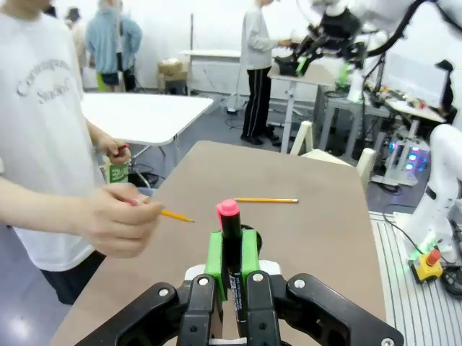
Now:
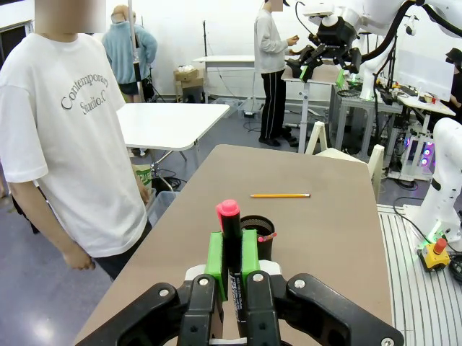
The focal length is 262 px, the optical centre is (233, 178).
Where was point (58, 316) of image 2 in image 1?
[30, 314]
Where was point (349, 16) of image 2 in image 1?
[356, 8]
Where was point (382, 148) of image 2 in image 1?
[373, 152]
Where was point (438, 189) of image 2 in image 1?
[433, 198]
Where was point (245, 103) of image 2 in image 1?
[228, 99]
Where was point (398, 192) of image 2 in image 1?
[381, 196]
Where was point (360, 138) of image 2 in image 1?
[345, 140]
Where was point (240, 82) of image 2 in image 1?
[224, 78]
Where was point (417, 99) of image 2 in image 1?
[405, 104]
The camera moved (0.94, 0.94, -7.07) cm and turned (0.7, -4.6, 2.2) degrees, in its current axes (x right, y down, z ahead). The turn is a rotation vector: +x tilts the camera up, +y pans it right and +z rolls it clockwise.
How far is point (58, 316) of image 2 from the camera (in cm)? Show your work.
In image 1: (30, 314)
Lens distortion: too large to triangulate
Depth by eye ≈ 129.3 cm
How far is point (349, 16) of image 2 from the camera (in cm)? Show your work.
In image 1: (356, 8)
Lens distortion: too large to triangulate
Depth by eye ≈ 49.0 cm
